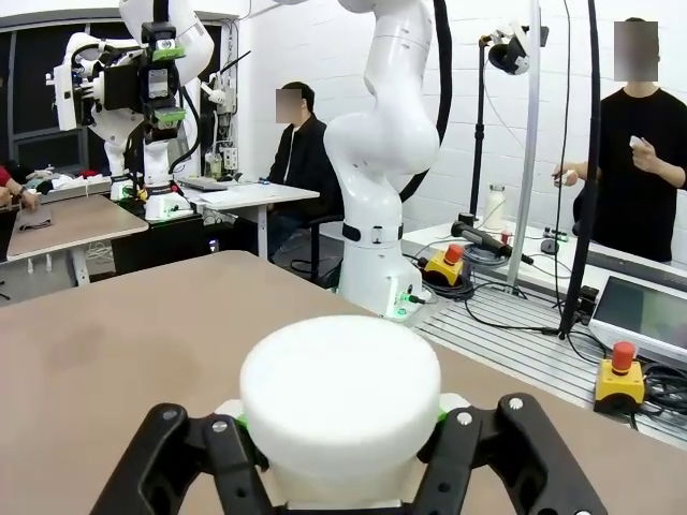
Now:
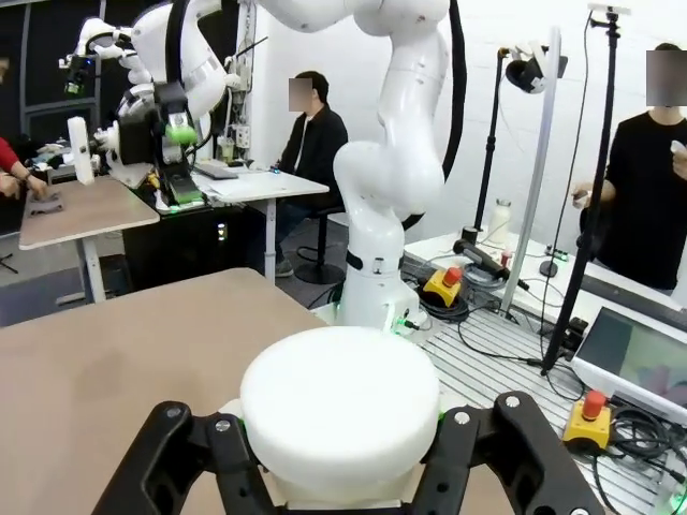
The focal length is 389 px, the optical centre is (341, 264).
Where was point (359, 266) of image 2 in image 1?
[356, 238]
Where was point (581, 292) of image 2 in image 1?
[587, 264]
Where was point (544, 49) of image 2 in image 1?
[525, 29]
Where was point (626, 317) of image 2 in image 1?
[635, 283]
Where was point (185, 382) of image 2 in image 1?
[171, 348]
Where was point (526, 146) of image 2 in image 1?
[514, 142]
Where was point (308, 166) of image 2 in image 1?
[298, 176]
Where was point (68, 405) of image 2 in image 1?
[40, 376]
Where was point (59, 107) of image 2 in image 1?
[47, 134]
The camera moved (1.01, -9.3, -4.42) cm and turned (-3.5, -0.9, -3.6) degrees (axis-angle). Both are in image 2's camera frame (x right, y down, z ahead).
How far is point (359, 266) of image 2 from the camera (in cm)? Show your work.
Same point in image 1: (356, 238)
Lens distortion: small
Without the rotation = (356, 238) rotated by (3.5, 0.9, 3.6) degrees = (365, 215)
Disparity in y = 215 − 266 = -51 px
Pixels from centre = 215 − 264 = -49 px
Depth = (focal length × move down − pixels from centre × move ahead) / disparity = (389 × (-9.3) − (-49) × (-4.42)) / (-51) = (-3617.7 − 216.58) / (-51) = -3834.28 / (-51) = 75.2 cm
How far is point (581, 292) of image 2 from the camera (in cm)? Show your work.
Same point in image 1: (587, 264)
Lens distortion: too large to triangulate
Estimated depth ≈ 101.9 cm
